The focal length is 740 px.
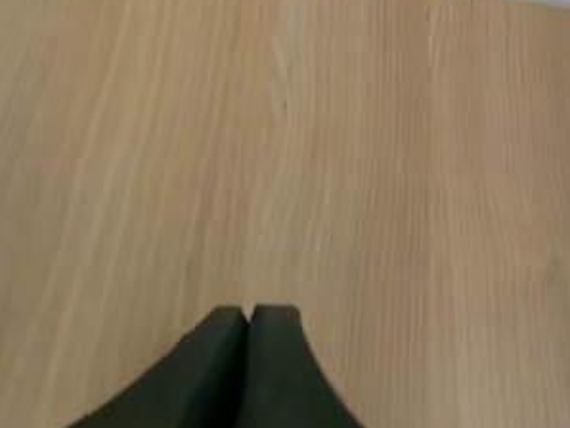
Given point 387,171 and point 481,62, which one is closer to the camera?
point 387,171

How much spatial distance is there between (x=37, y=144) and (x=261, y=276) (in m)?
0.118

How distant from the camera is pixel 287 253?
0.332m

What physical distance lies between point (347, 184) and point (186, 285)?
0.088 metres

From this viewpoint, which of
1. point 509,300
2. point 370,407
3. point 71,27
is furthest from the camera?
point 71,27

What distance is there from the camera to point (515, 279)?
0.338 metres

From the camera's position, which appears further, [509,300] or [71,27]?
[71,27]

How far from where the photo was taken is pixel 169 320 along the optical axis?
314mm

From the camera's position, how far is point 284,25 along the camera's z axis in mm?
384

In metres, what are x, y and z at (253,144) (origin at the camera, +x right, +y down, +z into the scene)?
(-0.015, -0.034, 0.353)

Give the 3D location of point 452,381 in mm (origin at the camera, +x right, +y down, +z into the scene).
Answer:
(71, 70, 316)

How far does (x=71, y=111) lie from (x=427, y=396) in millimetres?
204

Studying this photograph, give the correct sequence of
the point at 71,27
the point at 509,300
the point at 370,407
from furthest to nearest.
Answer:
the point at 71,27
the point at 509,300
the point at 370,407

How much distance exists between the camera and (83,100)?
0.353 m

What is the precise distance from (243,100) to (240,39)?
0.124 feet

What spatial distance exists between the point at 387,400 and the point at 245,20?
20.2cm

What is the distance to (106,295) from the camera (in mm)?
316

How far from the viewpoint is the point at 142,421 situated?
0.259 ft

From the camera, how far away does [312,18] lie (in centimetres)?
38.8

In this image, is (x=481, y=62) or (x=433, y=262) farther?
(x=481, y=62)

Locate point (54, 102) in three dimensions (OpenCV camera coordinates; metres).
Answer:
(-0.108, -0.053, 0.351)

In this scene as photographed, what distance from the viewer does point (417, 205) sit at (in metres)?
0.349

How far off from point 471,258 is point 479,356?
4.5 cm
